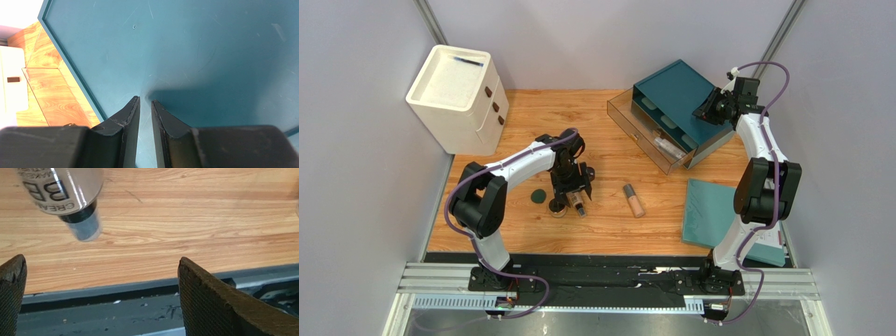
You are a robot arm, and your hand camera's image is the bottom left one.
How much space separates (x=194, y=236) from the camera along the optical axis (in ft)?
0.925

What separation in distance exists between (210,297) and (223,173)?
0.132 metres

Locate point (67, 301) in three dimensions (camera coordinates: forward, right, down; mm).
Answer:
(321, -80, 47)

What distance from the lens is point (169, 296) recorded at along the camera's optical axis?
38.7 cm

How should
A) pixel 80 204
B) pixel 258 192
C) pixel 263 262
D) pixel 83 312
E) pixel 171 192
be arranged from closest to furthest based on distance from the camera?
pixel 80 204
pixel 171 192
pixel 258 192
pixel 83 312
pixel 263 262

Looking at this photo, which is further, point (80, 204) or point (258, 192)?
point (258, 192)

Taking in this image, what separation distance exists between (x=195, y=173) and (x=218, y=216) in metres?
0.065

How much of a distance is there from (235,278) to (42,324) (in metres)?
0.223

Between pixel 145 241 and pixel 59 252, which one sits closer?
pixel 59 252

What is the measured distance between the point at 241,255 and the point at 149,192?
173mm

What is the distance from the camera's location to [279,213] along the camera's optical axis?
294mm

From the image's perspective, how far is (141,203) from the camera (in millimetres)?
219

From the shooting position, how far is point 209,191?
0.232 m

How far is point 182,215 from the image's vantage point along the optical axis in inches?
9.78

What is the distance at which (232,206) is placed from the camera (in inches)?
10.19

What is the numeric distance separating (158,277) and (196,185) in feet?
0.445

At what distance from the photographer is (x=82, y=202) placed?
0.465 feet

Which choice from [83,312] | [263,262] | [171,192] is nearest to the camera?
[171,192]

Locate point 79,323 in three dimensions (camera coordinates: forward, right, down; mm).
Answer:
(372, -78, 79)

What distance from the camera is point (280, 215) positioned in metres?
0.298

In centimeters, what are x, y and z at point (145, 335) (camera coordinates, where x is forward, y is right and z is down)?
(48.4, -0.8, 11.7)

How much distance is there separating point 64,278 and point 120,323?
150 millimetres

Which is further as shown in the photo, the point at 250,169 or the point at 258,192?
the point at 258,192
